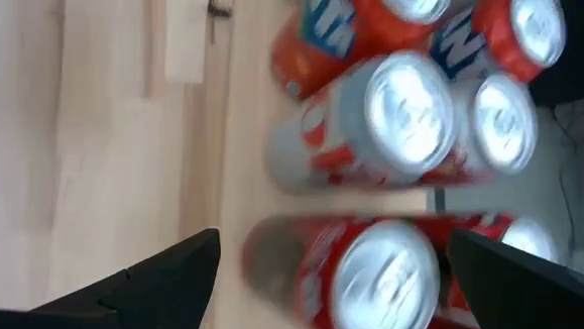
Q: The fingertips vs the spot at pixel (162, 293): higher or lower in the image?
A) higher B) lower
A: A
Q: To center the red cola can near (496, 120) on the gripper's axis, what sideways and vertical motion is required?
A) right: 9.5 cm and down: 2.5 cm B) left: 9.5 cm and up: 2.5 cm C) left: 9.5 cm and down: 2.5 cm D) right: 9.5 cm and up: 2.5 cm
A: D
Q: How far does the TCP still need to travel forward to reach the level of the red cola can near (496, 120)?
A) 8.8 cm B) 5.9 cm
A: A
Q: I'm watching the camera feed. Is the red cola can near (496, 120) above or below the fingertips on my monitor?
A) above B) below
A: A
